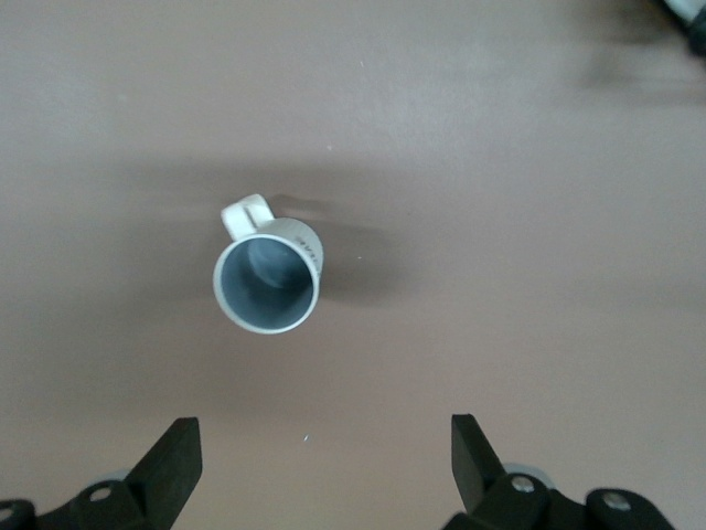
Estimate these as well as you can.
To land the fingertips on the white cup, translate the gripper 7.5 cm left, 2.4 cm up and 27.3 cm forward.
